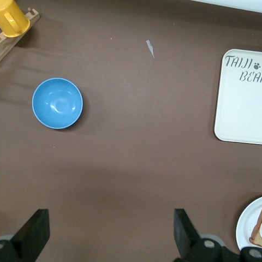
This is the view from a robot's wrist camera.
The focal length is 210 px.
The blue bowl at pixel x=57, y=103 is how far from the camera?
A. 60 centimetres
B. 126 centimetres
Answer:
A. 60 centimetres
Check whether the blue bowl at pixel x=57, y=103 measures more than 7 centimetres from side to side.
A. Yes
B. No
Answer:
A. Yes
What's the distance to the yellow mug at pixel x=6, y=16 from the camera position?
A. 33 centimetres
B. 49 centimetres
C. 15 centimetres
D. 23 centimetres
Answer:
B. 49 centimetres
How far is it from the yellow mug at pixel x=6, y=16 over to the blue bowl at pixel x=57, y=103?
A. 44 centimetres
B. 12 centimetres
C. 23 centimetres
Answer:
C. 23 centimetres
